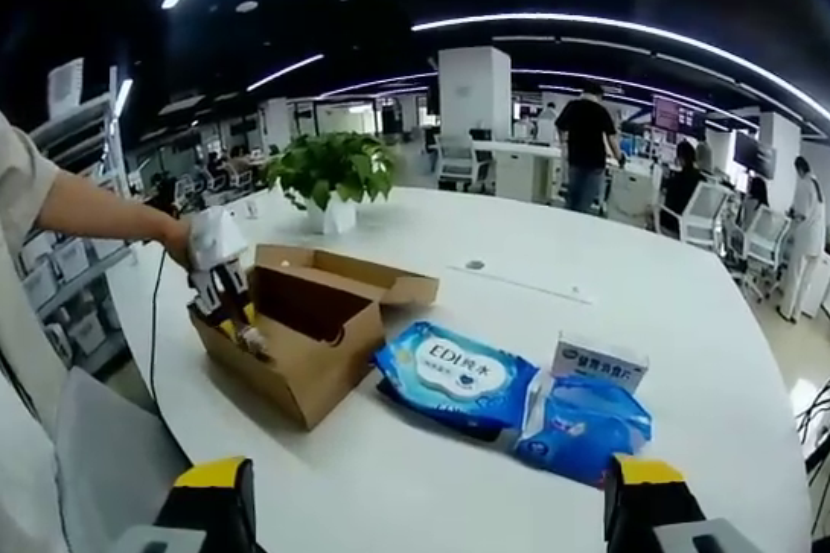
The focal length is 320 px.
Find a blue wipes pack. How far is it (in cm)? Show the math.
Pixel: (454, 380)
Edges: (380, 352), (523, 406)
Size in the image = √((523 - 380)² + (406 - 352)²) = 153 px
Real size ≈ 17.1 cm
Distance = focal length · real size / size in the image = 320 · 17.1 / 153 = 35.8 cm
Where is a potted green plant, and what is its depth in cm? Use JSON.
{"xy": [326, 174], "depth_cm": 72.5}
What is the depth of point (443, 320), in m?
0.501
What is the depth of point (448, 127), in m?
4.961
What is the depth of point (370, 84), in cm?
503.9
